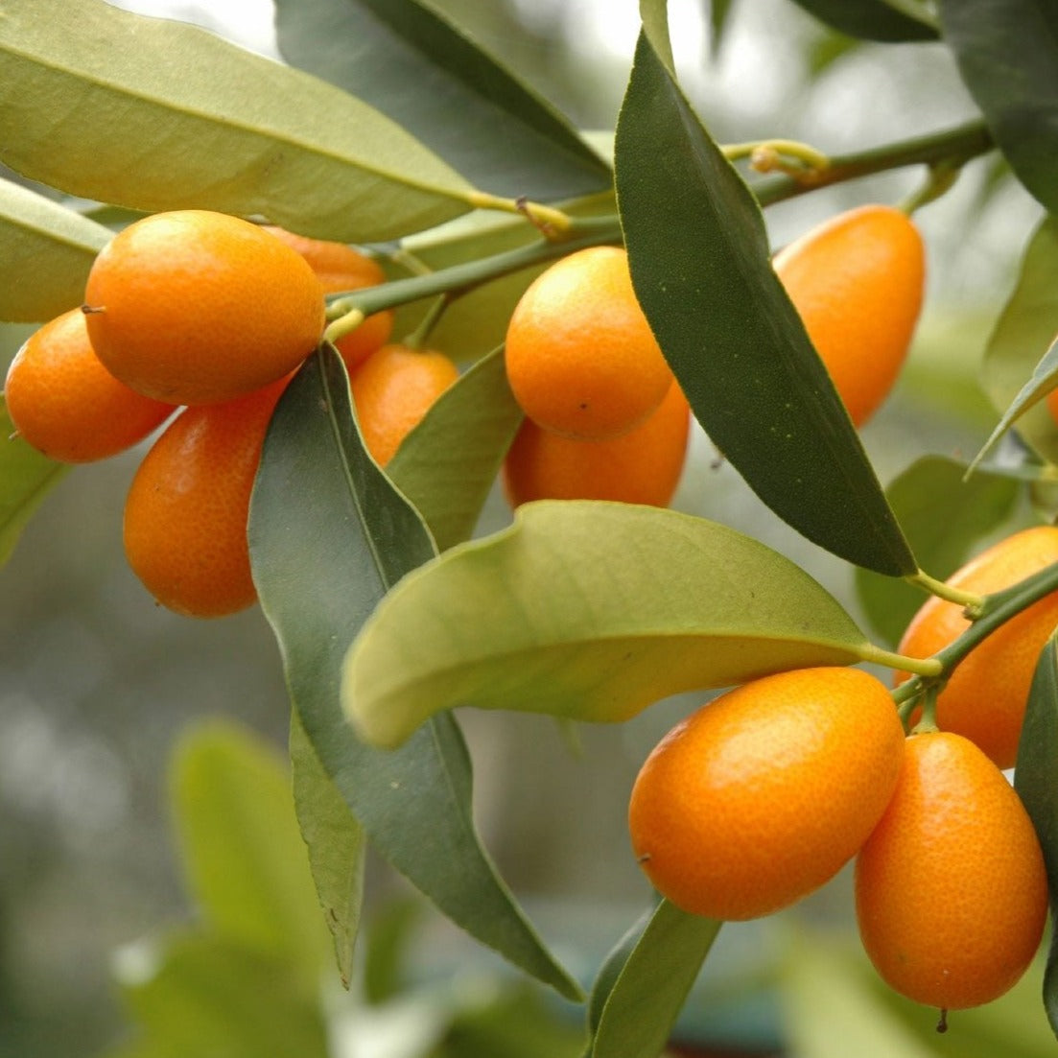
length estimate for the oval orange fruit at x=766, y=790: 0.037 m
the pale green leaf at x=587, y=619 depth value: 0.242 m
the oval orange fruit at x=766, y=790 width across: 0.026 m
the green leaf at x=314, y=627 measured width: 0.024 m
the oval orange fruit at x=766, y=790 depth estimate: 0.252 m
